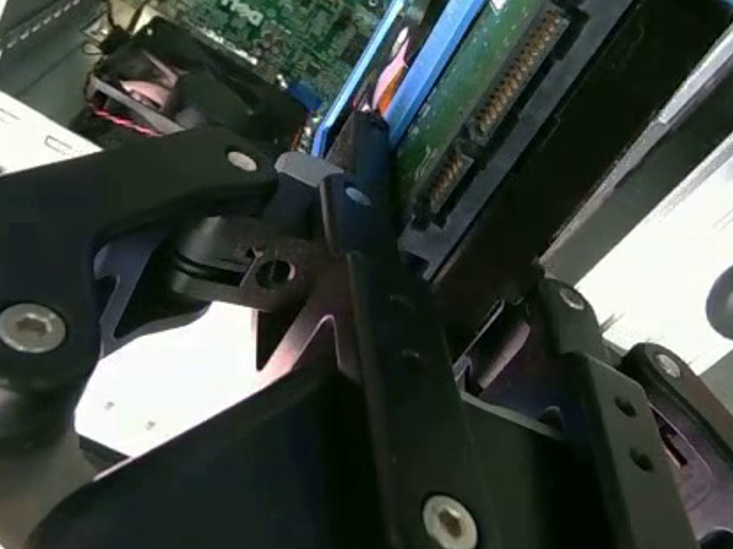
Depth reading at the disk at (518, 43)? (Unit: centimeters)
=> 10.8 centimetres
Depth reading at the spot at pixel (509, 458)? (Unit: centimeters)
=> 8.7 centimetres
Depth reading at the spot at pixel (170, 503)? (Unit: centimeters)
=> 6.4 centimetres
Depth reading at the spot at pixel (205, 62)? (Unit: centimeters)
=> 34.7 centimetres
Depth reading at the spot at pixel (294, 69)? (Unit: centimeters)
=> 41.6 centimetres
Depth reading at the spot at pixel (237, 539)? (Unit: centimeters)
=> 6.4 centimetres
